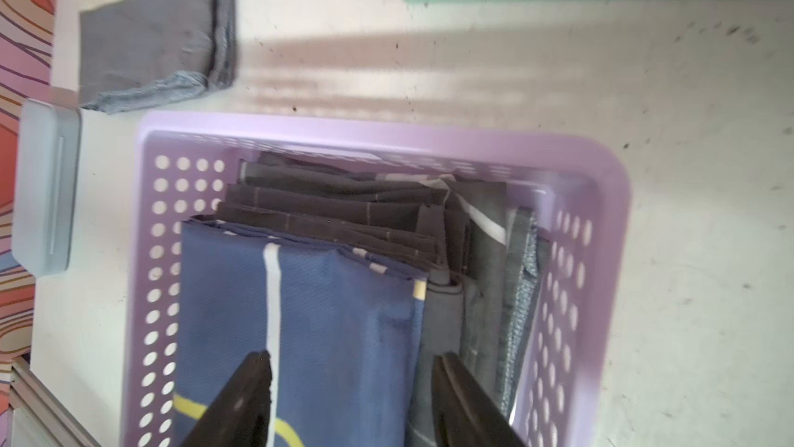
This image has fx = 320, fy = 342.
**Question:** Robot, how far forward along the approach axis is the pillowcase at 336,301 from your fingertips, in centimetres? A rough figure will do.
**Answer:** 5 cm

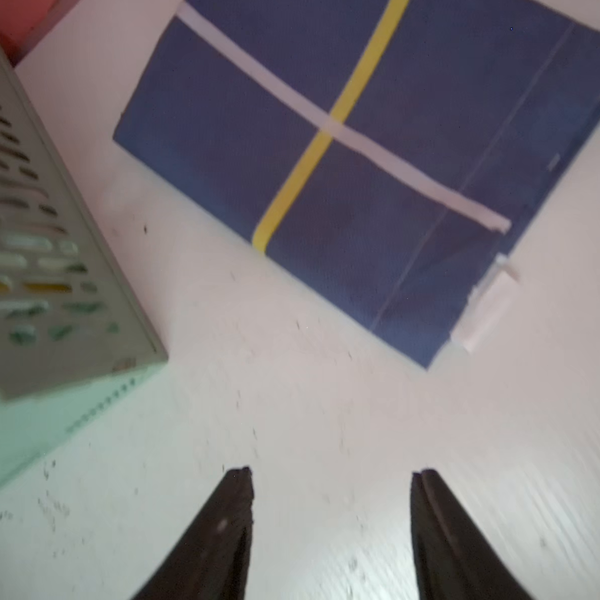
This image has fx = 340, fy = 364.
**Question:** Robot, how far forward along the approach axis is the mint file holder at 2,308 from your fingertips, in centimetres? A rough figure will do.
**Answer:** 6 cm

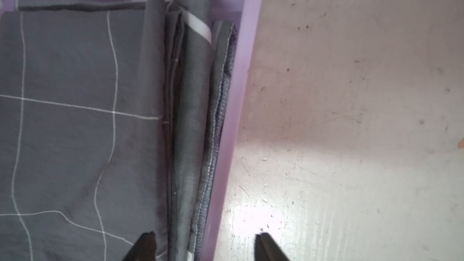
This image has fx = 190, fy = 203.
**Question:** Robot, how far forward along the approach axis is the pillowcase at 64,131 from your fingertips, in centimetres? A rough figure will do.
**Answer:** 6 cm

